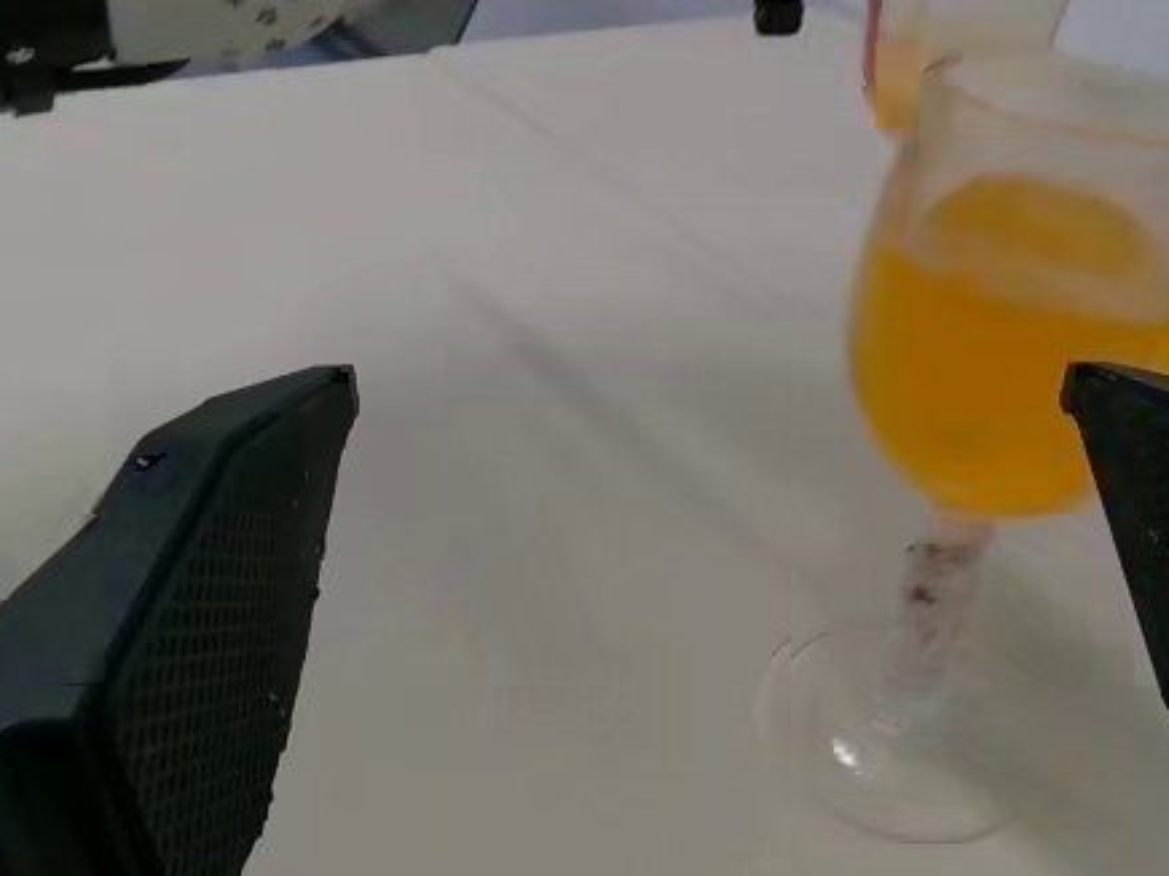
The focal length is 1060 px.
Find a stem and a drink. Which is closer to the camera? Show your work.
Stem: at (945, 561), depth: about 23.3 cm
Drink: at (1028, 274), depth: about 18.7 cm
Compare the depths: 18.7 < 23.3
Closer: drink
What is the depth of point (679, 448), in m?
0.372
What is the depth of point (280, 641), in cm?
8.1
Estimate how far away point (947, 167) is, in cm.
19.4
